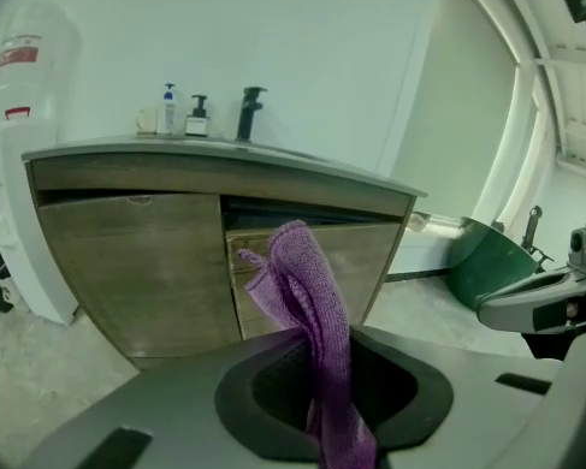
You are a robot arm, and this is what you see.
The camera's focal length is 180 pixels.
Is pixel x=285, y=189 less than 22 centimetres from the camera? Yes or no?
no
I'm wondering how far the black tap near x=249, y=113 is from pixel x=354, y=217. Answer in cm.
50.0 centimetres
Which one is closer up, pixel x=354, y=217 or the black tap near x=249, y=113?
pixel x=354, y=217
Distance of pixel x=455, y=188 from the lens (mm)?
1165 millimetres
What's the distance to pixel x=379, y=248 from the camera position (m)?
0.399 metres
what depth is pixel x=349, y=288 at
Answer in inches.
17.1 inches
